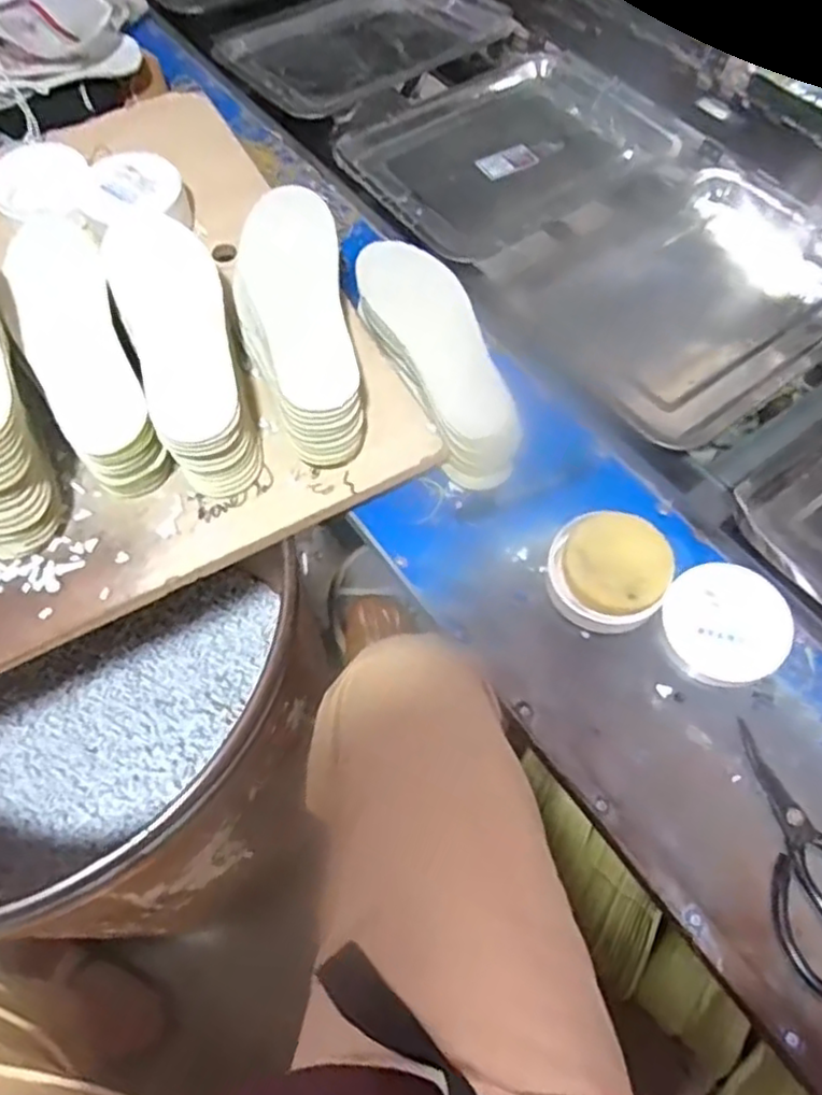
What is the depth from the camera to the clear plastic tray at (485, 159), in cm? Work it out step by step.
Edges: (387, 209), (641, 98)
Actual size across the line of sight ≈ 33.6 cm
Size in pixels = √((641 - 387)² + (209 - 98)²) = 277 px
Focal length ≈ 720 px
Distance = focal length · actual size / size in pixels = 720 · 33.6 / 277 = 87.3 cm
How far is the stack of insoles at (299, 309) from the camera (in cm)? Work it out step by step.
Edges: (271, 189), (321, 468)
Actual size across the line of sight ≈ 25.9 cm
Size in pixels = √((321 - 271)² + (468 - 189)²) = 283 px
Distance = focal length · actual size / size in pixels = 720 · 25.9 / 283 = 65.9 cm
